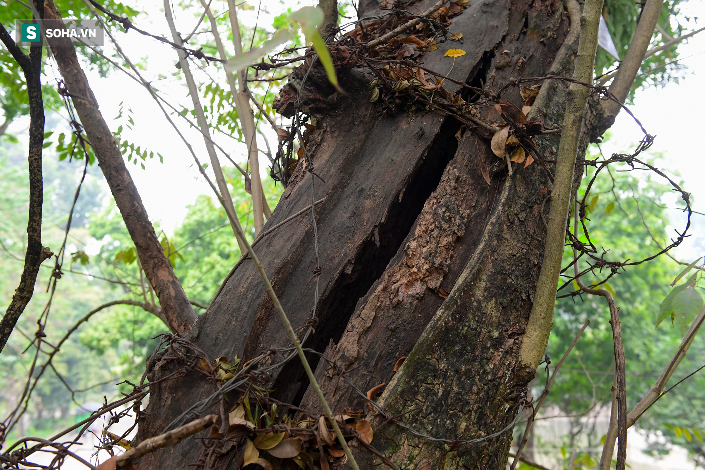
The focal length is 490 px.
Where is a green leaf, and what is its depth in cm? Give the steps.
Pixel: (315, 38)
Edge pixels: (303, 7), (338, 90)
Span in the image = sqrt((338 - 303)^2 + (90 - 7)^2) = 90 px
True span: about 8.8 cm
Distance = focal length * true span / span in the image = 490 * 8.8 / 90 = 47.9 cm
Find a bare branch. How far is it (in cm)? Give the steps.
Pixel: (165, 439)
Edge pixels: (115, 462), (217, 417)
Span in the image = sqrt((217 - 115)^2 + (462 - 417)^2) = 111 px
True span: about 18.4 cm
Distance = focal length * true span / span in the image = 490 * 18.4 / 111 = 81.2 cm
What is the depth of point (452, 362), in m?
1.111
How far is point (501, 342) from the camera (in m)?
1.169
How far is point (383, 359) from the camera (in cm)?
115.4
